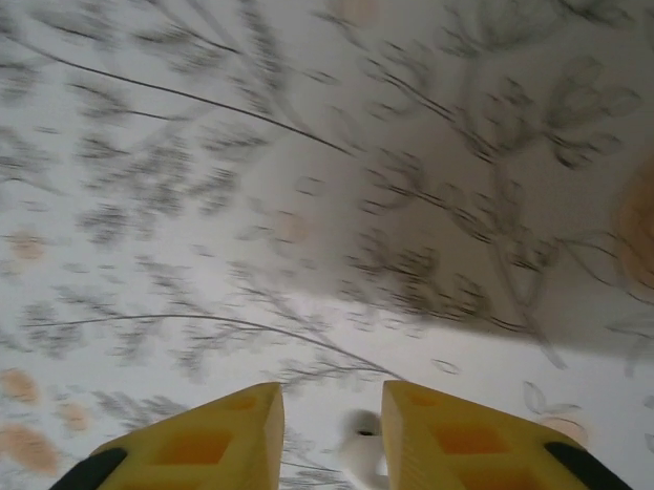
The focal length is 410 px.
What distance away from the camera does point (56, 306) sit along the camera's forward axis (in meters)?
0.146

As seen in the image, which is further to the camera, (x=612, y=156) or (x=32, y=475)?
(x=32, y=475)

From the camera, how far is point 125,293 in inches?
5.32

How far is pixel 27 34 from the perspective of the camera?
0.111m

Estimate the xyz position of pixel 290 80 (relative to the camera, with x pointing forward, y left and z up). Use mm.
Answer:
(97, 9, 39)

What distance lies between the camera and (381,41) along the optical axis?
0.089 meters

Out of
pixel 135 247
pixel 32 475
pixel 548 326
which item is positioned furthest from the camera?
pixel 32 475

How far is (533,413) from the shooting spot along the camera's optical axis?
0.112m

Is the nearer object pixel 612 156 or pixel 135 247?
pixel 612 156

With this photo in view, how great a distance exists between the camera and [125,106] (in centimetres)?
11.1

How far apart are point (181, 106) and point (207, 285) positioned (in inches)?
2.05

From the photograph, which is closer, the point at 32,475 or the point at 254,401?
the point at 254,401

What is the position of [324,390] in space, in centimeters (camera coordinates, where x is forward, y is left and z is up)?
(12.8, 0.1, -4.5)

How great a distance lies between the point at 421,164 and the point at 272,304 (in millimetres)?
59

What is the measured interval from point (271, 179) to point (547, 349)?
0.274 ft

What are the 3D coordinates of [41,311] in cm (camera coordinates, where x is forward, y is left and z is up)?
(14.9, 10.5, -2.4)

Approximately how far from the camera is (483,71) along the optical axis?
8.6cm

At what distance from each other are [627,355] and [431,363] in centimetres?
4.7

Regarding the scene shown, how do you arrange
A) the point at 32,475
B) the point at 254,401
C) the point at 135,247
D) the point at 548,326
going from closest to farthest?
1. the point at 254,401
2. the point at 548,326
3. the point at 135,247
4. the point at 32,475

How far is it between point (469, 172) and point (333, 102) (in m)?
0.036

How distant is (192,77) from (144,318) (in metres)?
0.080

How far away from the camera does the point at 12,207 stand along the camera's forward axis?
5.31 inches

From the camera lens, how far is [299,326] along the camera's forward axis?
12.2 centimetres
